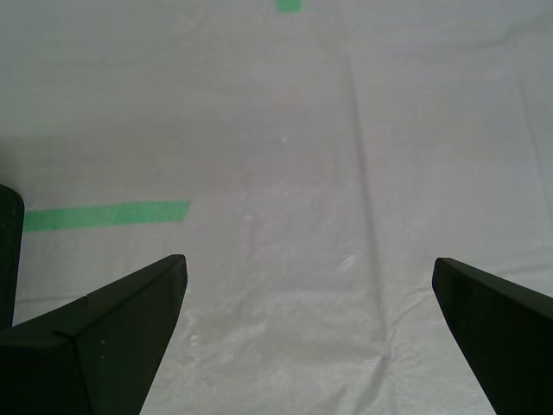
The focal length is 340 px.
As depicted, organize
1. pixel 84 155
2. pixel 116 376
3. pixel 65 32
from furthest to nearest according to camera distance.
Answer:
pixel 65 32
pixel 84 155
pixel 116 376

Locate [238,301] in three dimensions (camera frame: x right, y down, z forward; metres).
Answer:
(-0.038, 0.078, 0.285)

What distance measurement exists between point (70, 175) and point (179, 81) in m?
0.13

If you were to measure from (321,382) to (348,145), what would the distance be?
0.21 meters

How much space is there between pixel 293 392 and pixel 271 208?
15.4cm

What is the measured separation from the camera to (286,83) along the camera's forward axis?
32.7cm

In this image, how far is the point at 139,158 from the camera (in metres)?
0.31

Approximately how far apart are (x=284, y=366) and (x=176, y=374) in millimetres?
89

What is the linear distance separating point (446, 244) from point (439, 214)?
0.03 m

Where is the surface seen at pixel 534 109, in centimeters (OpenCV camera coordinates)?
(25.3, -10.1, 33.2)

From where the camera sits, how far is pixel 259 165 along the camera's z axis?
310 millimetres

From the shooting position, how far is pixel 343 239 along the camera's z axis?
29.9 cm

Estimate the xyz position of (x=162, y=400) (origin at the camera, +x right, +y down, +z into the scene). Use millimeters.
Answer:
(-97, 154, 266)

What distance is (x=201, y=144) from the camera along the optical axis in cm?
31.1

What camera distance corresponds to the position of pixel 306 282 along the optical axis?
0.29m

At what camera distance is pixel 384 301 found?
29.0 centimetres

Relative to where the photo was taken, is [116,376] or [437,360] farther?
[437,360]

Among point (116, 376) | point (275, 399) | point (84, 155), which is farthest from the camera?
point (84, 155)

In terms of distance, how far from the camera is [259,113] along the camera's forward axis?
0.32m

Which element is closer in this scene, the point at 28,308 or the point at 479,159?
the point at 28,308

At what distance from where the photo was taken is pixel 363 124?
12.64 inches

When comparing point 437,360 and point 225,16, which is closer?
point 437,360

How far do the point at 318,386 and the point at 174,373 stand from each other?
0.12 meters
